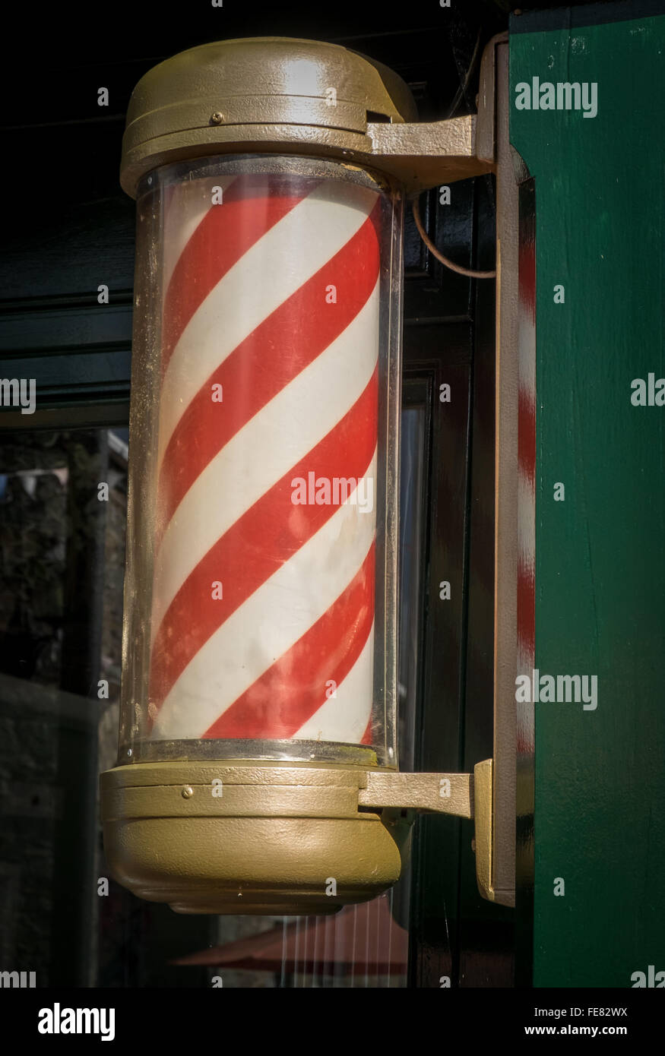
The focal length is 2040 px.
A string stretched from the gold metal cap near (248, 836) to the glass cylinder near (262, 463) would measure 0.25 m.
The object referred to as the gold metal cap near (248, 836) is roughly 0.20 m long.
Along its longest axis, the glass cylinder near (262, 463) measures 0.41 m.
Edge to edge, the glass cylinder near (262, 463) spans 0.18 m.
